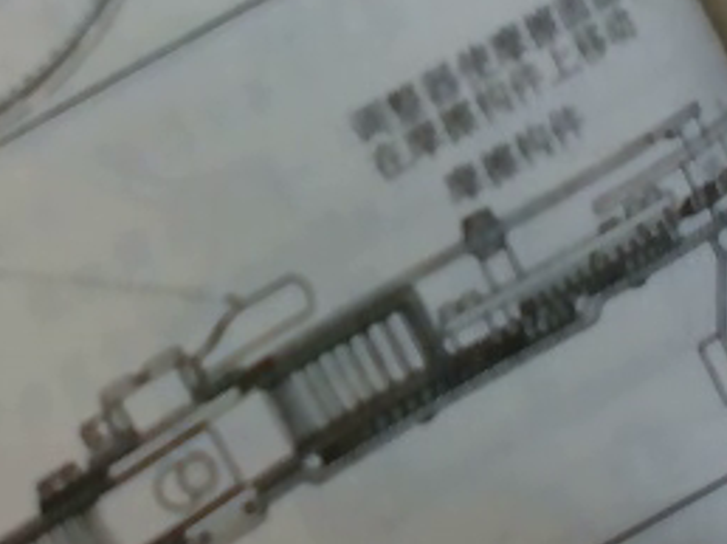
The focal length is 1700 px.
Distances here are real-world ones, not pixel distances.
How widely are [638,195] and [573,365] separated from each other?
0.038ft

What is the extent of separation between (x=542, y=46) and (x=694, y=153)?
0.041 ft

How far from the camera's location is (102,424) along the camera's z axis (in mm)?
95

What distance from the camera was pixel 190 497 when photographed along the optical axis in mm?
97

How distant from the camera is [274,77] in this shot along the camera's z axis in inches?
3.95

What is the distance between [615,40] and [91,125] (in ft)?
0.112

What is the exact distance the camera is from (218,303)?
98 millimetres

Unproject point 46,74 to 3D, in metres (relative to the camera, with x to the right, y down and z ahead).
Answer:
(-0.018, -0.011, 0.095)

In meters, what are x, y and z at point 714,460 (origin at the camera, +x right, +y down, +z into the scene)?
(0.021, 0.011, 0.104)

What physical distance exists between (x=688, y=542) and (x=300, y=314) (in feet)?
0.089

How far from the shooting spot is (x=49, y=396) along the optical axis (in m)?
0.094

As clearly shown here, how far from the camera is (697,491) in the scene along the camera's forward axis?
10.4 centimetres

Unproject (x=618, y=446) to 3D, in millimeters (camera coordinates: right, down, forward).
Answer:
(15, 10, 100)

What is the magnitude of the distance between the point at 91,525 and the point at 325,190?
24 mm

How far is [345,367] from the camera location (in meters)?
0.101

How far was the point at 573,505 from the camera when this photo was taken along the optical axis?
0.325 ft

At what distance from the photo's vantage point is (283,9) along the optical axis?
0.330ft
